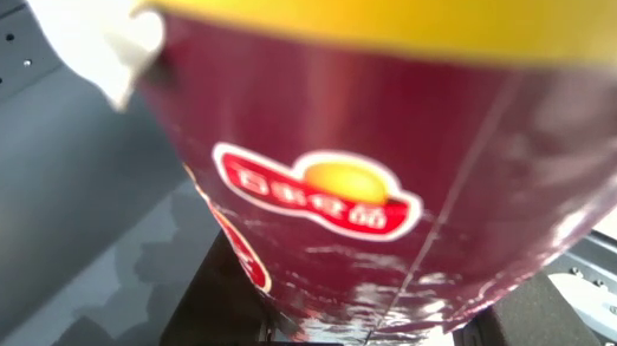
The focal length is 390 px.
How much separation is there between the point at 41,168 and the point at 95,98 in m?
0.068

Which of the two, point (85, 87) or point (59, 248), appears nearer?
point (59, 248)

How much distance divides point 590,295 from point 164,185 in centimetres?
43.0

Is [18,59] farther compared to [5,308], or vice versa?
[18,59]

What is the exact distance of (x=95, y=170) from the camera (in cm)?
27.6

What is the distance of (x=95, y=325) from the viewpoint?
0.223m

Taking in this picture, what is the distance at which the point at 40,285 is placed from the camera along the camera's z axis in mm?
233

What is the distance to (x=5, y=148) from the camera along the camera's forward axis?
10.96 inches

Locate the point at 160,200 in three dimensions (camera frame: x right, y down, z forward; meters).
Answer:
(-0.101, 0.019, 0.269)

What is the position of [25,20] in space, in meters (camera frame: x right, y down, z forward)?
(-0.206, -0.111, 0.291)

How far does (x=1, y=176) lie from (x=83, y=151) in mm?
51

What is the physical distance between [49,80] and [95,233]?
5.68 inches

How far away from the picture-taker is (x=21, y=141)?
0.928 ft

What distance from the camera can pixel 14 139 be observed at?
0.928 feet

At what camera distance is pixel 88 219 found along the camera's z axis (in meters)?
0.257

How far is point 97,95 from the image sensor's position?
31.1 centimetres

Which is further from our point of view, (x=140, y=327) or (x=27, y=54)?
(x=27, y=54)

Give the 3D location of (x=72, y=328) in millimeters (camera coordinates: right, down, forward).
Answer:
(-133, 88, 221)

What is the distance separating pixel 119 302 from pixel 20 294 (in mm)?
56

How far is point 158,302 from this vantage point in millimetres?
234

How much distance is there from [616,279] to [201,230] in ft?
1.440
